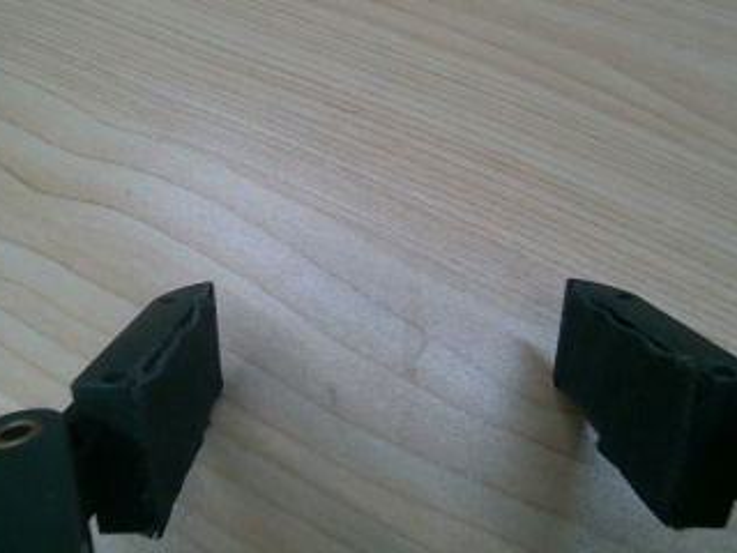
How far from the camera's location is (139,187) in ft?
0.426

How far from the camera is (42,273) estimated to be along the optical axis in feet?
0.383

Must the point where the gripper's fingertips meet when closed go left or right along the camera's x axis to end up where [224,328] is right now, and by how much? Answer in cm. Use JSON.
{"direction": "left", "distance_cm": 3.6}

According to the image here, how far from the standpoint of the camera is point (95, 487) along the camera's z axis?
60 mm

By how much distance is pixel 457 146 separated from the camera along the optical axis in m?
0.139

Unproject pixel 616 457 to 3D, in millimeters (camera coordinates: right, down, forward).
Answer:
(37, 27, 77)

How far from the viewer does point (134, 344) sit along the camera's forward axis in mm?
67

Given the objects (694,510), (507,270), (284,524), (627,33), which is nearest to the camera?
(694,510)

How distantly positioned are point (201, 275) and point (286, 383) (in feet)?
0.113

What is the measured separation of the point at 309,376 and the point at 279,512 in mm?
27

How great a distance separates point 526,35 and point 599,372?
0.417ft

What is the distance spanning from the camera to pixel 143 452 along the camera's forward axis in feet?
0.196

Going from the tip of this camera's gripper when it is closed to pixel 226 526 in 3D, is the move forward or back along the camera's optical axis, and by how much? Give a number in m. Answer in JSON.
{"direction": "back", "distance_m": 0.021}

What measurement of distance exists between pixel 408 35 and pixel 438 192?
0.213ft

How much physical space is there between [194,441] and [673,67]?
171mm

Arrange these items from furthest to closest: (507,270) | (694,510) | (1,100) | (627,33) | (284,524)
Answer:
(627,33)
(1,100)
(507,270)
(284,524)
(694,510)

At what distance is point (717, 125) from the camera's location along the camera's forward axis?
0.478 feet

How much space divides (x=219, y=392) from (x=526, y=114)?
0.371ft

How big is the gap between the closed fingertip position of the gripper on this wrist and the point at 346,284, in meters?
0.011

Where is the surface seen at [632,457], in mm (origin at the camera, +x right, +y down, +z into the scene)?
(38, 26, 73)

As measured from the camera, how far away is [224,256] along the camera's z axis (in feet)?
0.393

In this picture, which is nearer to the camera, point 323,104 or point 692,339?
point 692,339

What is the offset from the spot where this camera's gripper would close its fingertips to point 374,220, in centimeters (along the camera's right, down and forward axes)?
(-0.2, -2.1, 1.3)

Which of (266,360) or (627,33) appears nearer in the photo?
(266,360)

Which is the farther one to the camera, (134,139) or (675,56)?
(675,56)

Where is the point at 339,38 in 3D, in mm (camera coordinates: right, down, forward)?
(-10, -78, 162)

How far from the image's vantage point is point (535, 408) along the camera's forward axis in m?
0.104
